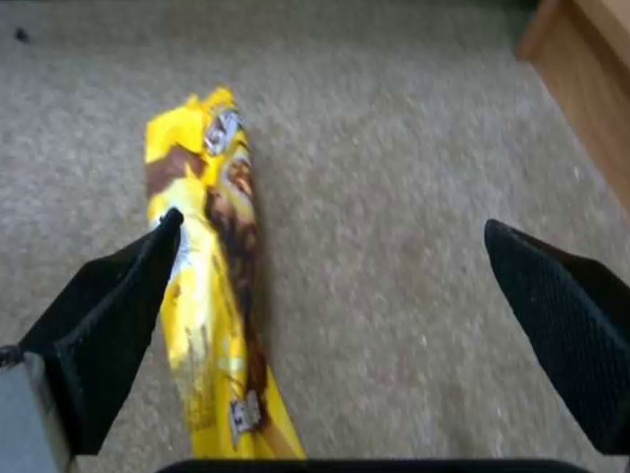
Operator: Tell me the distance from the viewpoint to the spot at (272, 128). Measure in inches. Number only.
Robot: 10.1
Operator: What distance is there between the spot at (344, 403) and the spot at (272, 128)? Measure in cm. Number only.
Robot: 15.2
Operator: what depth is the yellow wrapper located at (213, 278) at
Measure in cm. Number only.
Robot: 16.3
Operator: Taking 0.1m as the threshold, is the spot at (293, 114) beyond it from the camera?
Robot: yep
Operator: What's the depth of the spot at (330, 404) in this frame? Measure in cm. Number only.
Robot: 18.5
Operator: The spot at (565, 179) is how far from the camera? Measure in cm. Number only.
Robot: 27.9
